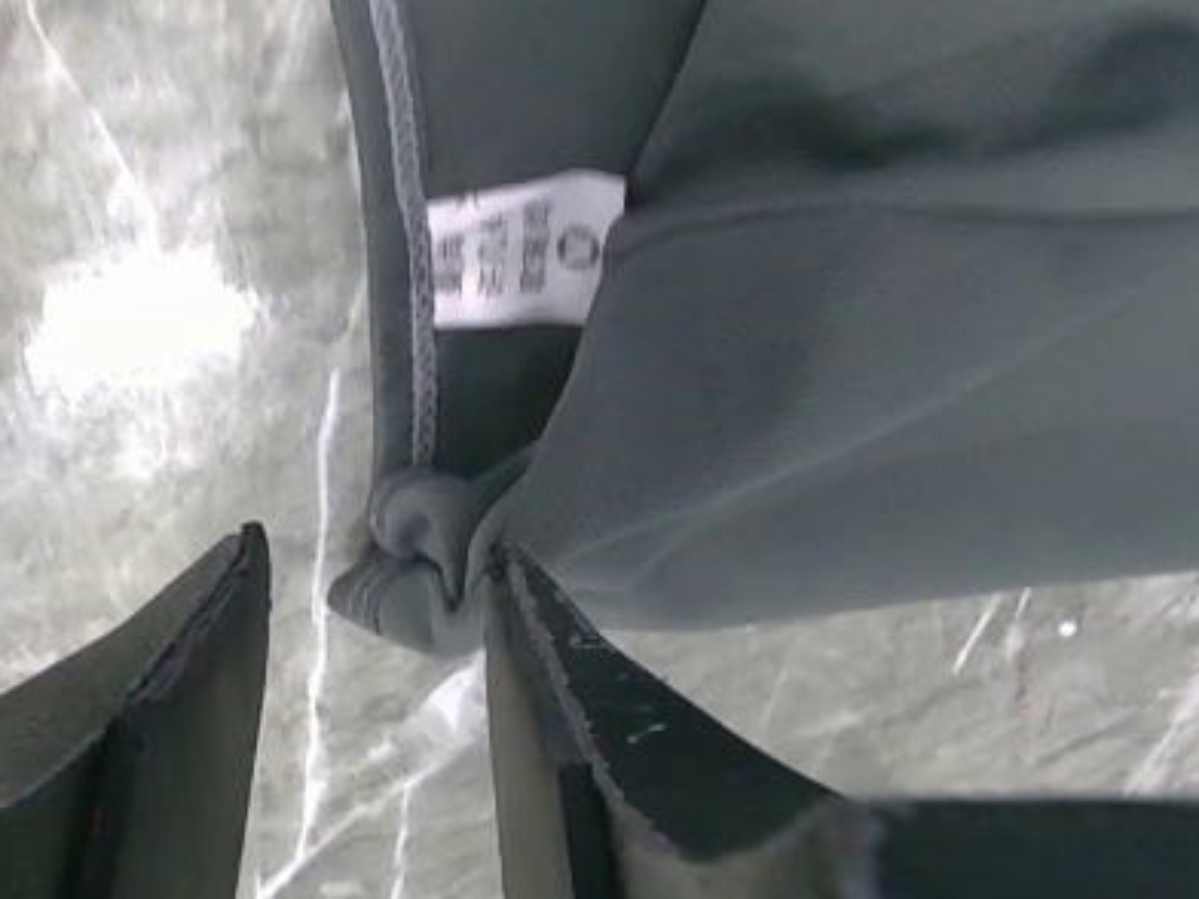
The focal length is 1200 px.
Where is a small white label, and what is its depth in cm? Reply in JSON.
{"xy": [521, 249], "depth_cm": 19.0}
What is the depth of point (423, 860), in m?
0.254
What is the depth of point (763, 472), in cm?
19.4
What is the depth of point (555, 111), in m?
0.180
